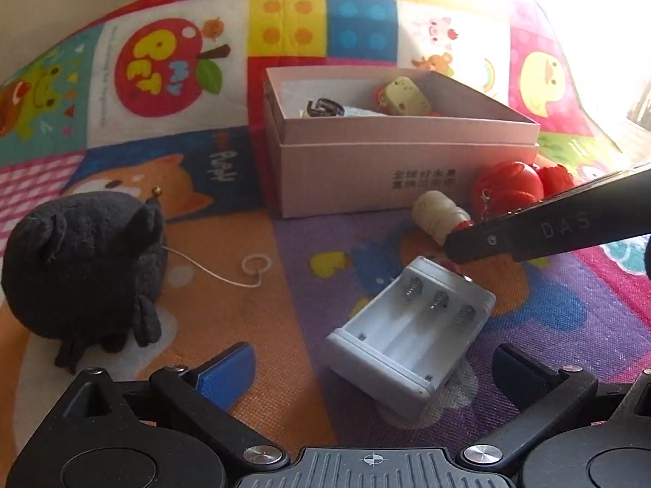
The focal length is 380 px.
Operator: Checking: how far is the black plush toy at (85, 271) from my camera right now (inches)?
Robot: 4.7
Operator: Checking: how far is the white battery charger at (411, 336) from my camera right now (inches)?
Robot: 6.3
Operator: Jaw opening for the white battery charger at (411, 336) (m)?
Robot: 0.048
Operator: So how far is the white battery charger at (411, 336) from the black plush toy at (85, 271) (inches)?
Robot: 5.6
